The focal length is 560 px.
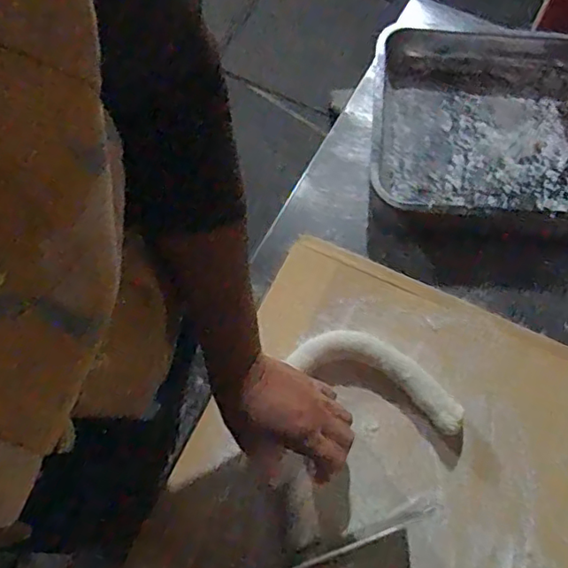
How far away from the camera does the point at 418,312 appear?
0.571m

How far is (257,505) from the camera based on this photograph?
531mm

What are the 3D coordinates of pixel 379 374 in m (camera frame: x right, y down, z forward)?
(0.094, 0.086, 0.542)

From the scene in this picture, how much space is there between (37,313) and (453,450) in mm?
421

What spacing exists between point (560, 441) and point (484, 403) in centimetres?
7.7

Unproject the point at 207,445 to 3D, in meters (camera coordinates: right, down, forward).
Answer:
(-0.070, 0.153, 0.559)

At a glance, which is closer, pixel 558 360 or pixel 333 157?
pixel 558 360

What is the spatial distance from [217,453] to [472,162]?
42.6cm

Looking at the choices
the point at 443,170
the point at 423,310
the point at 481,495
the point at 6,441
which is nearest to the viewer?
the point at 6,441

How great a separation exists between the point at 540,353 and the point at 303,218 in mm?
299

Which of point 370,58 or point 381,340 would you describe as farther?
point 370,58

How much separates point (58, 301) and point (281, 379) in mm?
303

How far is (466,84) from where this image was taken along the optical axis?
675 mm

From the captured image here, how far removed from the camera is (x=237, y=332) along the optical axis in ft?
1.498

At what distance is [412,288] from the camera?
578 millimetres

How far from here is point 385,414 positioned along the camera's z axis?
1.765 ft

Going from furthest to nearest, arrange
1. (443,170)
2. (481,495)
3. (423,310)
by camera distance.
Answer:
1. (443,170)
2. (423,310)
3. (481,495)

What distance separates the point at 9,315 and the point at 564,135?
0.646m

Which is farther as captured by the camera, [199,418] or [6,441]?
[199,418]

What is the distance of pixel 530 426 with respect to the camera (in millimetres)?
526

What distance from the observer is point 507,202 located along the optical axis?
24.55 inches

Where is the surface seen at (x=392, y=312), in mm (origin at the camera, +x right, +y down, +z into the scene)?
(113, 29, 576)

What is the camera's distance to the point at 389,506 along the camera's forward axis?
1.691ft
